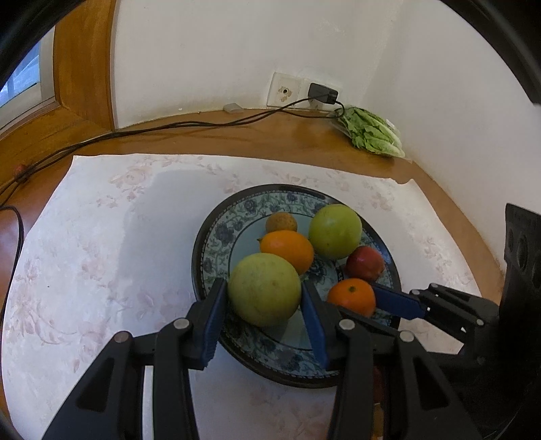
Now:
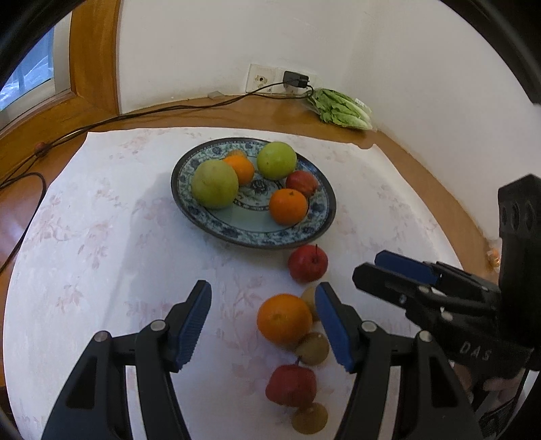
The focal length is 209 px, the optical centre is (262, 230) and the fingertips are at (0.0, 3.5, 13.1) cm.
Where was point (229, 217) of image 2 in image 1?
[282, 332]
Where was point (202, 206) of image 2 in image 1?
[246, 322]
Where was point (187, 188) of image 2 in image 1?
[216, 283]
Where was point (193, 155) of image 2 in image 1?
[219, 217]
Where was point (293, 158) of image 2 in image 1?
[358, 229]
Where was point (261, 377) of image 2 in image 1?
out of view
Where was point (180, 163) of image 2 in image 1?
[202, 235]
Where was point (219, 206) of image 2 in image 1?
[273, 324]
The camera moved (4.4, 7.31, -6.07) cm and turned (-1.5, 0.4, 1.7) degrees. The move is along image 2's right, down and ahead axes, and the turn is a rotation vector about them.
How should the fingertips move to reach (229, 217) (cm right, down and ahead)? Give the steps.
Match in image 1: (282, 332)
Lens distortion: small
With the camera's turn undone = (282, 332) rotated by (1.5, -0.4, -1.7) degrees = (283, 325)
Parallax in y = 325 − 217 = 108 px
Pixels from centre = 325 − 230 = 95 px
Depth = (focal length × move down − pixels from centre × move ahead) / parallax = (209 × 7.31 − 95 × (-6.07)) / 108 = (1527.79 − (-576.65)) / 108 = 2104.44 / 108 = 19.5 cm
Right of the camera = (x − centre x) × depth / focal length = (229 − 262) × 19.5 / 209 = -3.1 cm
Down from the camera = (y − centre y) × depth / focal length = (217 − 230) × 19.5 / 209 = -1.2 cm
From the fingertips = (right, down, depth) − fingertips = (-3.1, -1.2, 19.5) − (0.0, 3.5, 13.1) = (-3.1, -4.7, 6.4) cm
Would the fingertips close on that exact spot? no
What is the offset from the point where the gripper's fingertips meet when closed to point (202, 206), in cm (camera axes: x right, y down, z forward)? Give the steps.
Match in image 1: (246, 322)
Lens distortion: small
With the camera's turn undone = (246, 322) rotated by (1.5, -0.4, -1.7) degrees = (247, 316)
Parallax in y = 316 − 206 = 110 px
Pixels from centre = 316 − 230 = 86 px
Depth = (focal length × move down − pixels from centre × move ahead) / parallax = (209 × 7.31 − 86 × (-6.07)) / 110 = (1527.79 − (-522.02)) / 110 = 2049.81 / 110 = 18.6 cm
Right of the camera ≈ -5.5 cm
Down from the camera ≈ -2.2 cm
From the fingertips = (right, down, depth) − fingertips = (-5.5, -2.2, 18.6) − (0.0, 3.5, 13.1) = (-5.5, -5.7, 5.5) cm
Would the fingertips close on that exact spot? no
